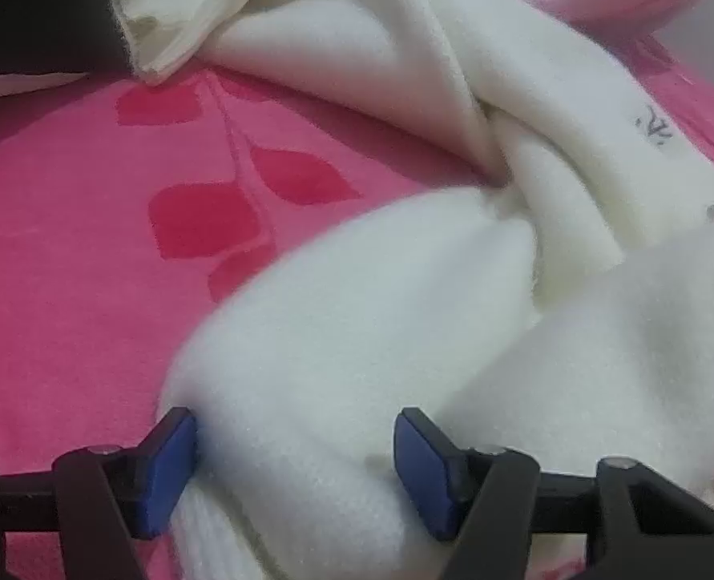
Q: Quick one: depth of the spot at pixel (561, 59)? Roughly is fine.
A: Approximately 31 cm.
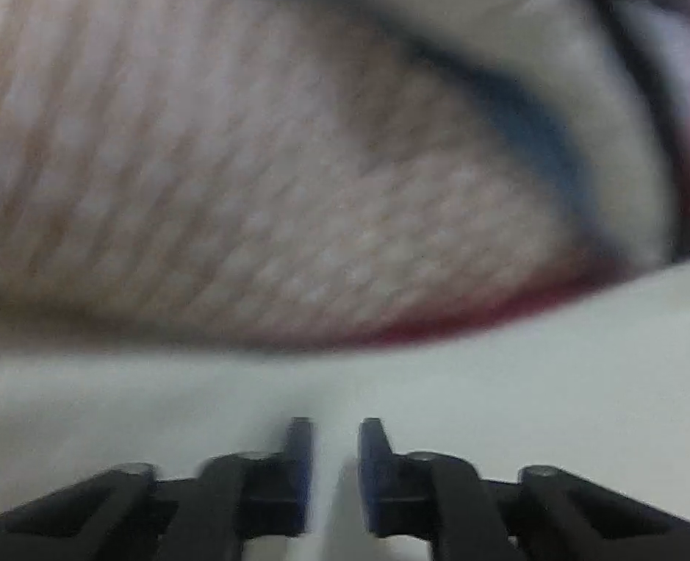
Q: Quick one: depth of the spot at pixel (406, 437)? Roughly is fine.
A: Approximately 17 cm.
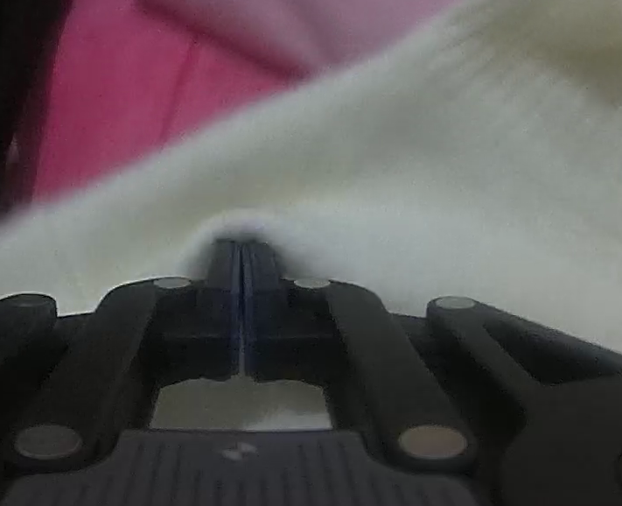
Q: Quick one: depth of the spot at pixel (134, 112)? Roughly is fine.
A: Approximately 21 cm.
